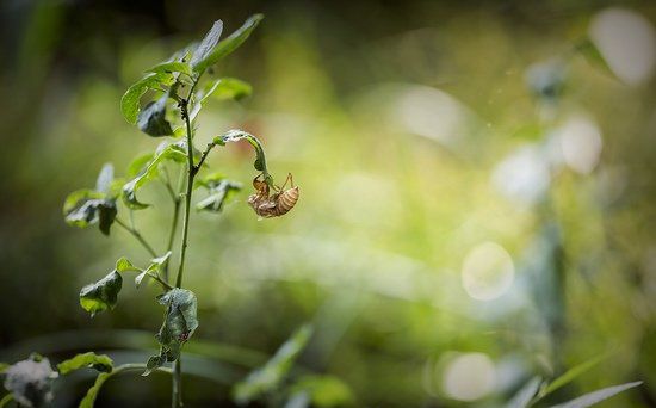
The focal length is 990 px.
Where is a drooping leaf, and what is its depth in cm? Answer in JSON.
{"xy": [174, 326], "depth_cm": 48.3}
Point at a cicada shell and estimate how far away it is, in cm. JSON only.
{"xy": [273, 199], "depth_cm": 50.5}
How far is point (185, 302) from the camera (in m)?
0.487
